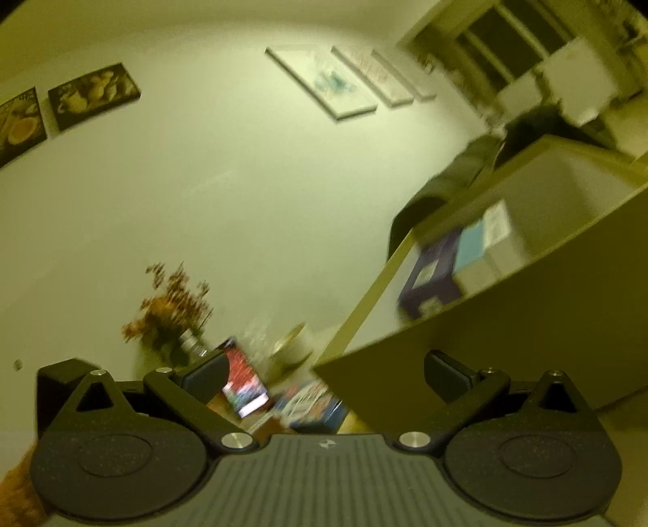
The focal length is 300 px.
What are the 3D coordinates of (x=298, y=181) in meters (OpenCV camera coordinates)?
(-0.122, -0.422, 1.235)

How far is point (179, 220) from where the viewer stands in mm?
920

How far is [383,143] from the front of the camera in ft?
5.533

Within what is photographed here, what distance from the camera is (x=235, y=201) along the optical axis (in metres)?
1.053

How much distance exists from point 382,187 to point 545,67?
11.995ft

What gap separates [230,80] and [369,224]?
3.386ft

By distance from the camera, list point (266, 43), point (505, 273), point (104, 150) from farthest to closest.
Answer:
point (266, 43) > point (104, 150) > point (505, 273)

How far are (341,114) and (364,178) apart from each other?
0.461 metres

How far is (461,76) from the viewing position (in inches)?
128.28

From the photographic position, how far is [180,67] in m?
1.107

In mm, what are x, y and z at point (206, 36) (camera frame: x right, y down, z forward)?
(-720, -1454, 1258)

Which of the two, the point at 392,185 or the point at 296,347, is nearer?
the point at 296,347

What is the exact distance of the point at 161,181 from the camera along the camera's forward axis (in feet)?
3.029

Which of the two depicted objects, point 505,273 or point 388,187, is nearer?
point 505,273

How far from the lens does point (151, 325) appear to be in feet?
2.187

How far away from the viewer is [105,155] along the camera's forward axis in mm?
828

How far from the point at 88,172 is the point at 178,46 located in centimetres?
97.5

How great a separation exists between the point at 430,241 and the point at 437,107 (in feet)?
9.079

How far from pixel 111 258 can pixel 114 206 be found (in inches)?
7.51

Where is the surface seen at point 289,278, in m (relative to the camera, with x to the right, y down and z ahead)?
(-0.134, -0.009, 1.066)

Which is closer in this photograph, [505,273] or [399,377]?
[399,377]

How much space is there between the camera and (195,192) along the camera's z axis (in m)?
0.979

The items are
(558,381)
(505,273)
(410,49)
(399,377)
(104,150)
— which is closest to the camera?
(558,381)
